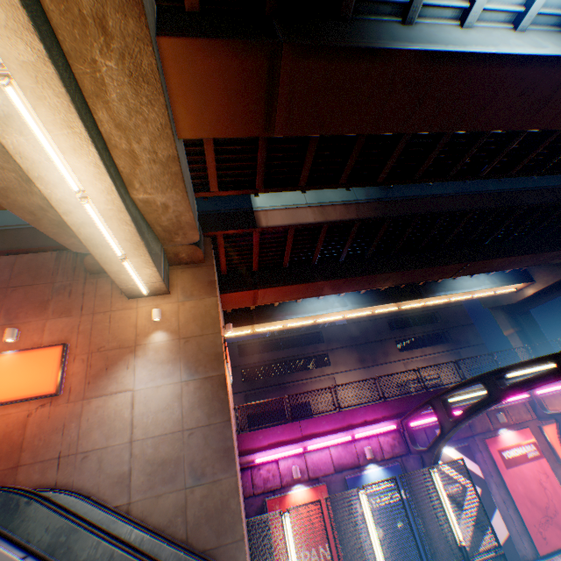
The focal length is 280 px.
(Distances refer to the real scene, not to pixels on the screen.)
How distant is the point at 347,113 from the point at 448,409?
33.7ft

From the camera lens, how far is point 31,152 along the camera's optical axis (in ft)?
17.5

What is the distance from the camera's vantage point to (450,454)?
13.1 metres

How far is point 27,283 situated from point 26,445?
571 centimetres

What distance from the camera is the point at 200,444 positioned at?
8.71 m

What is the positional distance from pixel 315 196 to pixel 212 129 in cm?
832

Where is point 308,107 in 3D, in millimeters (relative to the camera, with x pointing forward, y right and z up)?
(7156, 704, 4417)

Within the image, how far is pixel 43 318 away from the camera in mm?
10047

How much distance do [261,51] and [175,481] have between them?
1127 cm

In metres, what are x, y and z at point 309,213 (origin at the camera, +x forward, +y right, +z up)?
(14.09, 1.47, 3.37)

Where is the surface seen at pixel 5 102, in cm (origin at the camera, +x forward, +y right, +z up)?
(457, -448, 289)

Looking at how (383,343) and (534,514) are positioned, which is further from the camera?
(383,343)

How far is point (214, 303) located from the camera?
11055mm

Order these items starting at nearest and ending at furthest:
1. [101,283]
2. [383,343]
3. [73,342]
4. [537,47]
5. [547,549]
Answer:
1. [537,47]
2. [73,342]
3. [101,283]
4. [547,549]
5. [383,343]

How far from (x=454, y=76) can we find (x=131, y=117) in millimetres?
7927

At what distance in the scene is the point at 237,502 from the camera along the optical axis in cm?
812

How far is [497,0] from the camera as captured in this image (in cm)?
736

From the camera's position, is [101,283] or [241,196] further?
[241,196]

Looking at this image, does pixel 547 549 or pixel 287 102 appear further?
pixel 547 549

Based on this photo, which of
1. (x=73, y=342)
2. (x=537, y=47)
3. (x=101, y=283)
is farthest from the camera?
(x=101, y=283)

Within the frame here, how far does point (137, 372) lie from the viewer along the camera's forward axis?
9516 millimetres

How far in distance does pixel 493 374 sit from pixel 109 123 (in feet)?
37.6

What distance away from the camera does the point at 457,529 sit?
845 centimetres
